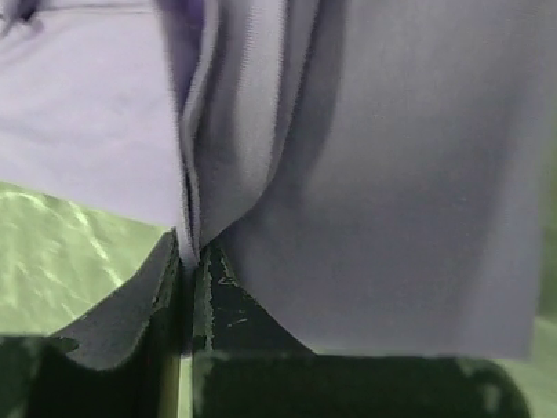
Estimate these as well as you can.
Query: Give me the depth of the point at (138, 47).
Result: 243 mm
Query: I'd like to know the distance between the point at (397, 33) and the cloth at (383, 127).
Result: 32 mm
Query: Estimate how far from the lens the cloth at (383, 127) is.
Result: 193 mm
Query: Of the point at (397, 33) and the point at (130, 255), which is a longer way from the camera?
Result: the point at (130, 255)
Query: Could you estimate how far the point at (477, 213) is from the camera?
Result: 186 mm
